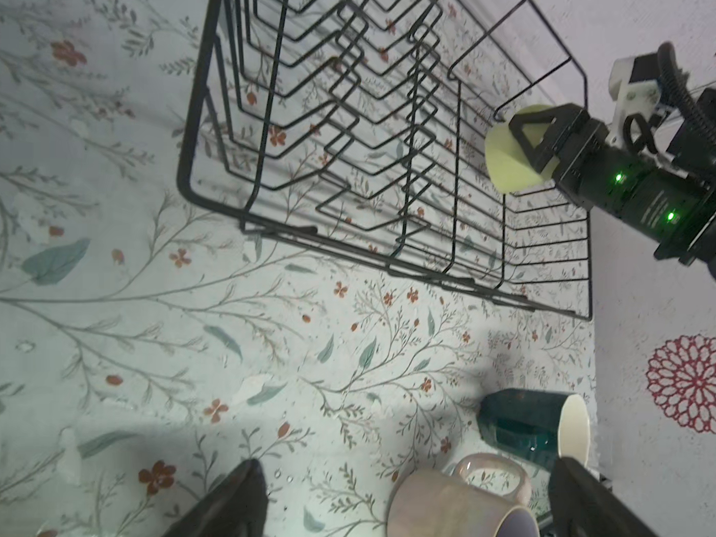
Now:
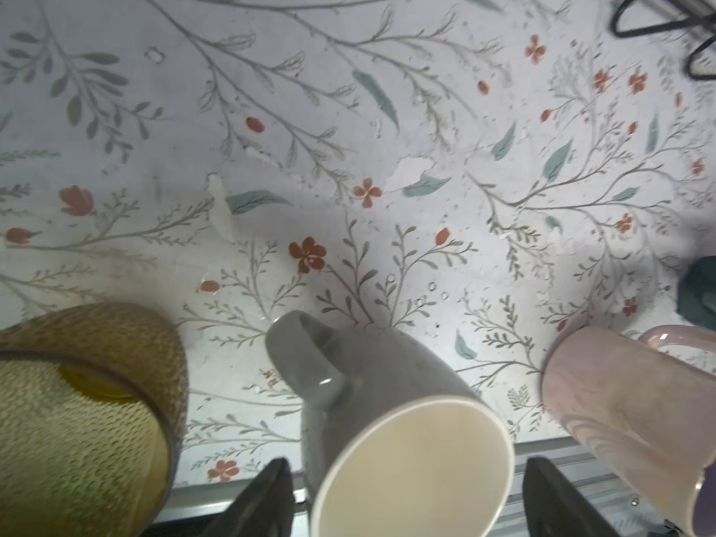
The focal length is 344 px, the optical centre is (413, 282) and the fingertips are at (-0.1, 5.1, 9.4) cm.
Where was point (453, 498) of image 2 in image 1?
out of view
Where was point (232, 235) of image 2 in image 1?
[80, 478]
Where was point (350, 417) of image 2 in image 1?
out of view
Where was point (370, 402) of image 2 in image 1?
out of view
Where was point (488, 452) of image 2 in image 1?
out of view
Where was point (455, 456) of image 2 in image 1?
out of view
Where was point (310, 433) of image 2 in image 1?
out of view
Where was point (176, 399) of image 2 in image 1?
out of view
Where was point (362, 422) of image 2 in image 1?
out of view
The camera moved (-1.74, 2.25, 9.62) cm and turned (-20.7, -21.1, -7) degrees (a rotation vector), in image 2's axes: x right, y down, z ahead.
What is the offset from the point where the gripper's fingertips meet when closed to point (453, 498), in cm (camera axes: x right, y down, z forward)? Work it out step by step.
Same point in image 1: out of view, so can't triangulate
Depth by eye ≈ 15.0 cm
Right of the camera ≈ 1.8 cm
Down from the camera ≈ 8.9 cm
Offset = (right, down, depth) − fingertips = (1.8, 8.9, 15.0) − (-0.1, 5.1, 9.4) = (1.9, 3.8, 5.6) cm
Between the fingers? no
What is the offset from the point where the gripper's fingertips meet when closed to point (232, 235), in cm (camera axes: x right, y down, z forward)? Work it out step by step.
Same point in image 1: (80, 478)
Lens distortion: small, but non-square pixels can throw off triangulation
Depth by eye ≈ 17.3 cm
Right of the camera ≈ -9.0 cm
Down from the camera ≈ -2.2 cm
Offset = (right, down, depth) − fingertips = (-9.0, -2.2, 17.3) − (-0.1, 5.1, 9.4) = (-8.9, -7.3, 7.9) cm
Between the fingers? no
